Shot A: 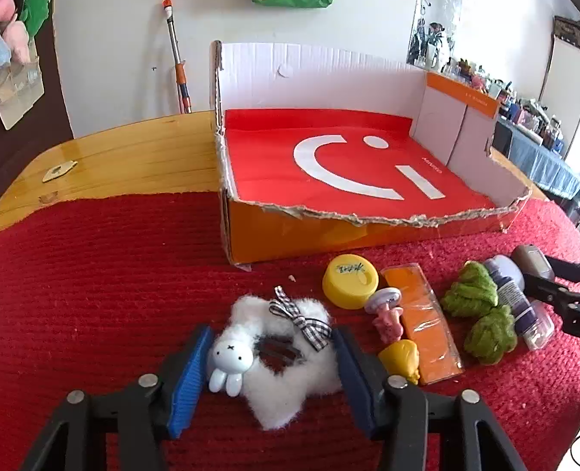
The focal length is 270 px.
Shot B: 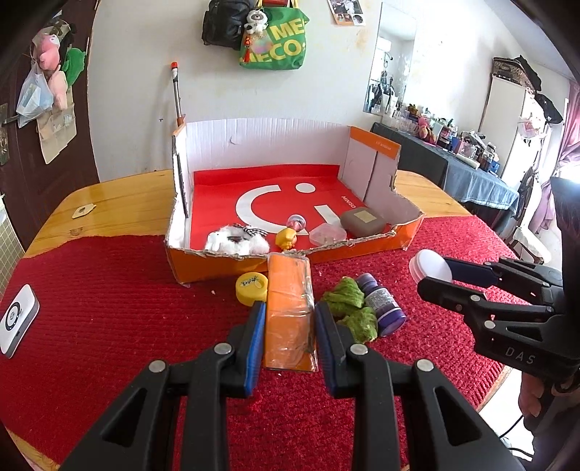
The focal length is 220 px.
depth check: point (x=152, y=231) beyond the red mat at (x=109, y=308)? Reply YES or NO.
YES.
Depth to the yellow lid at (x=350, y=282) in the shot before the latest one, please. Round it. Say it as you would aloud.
Thirteen centimetres.
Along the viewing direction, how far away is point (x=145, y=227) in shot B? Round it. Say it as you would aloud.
Twenty-five centimetres.
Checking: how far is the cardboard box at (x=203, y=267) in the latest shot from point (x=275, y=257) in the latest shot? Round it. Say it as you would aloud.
Seven centimetres.
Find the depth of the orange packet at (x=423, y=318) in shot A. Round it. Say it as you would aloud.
Twelve centimetres.
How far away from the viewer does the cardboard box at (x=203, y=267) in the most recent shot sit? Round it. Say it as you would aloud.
Seventeen centimetres.
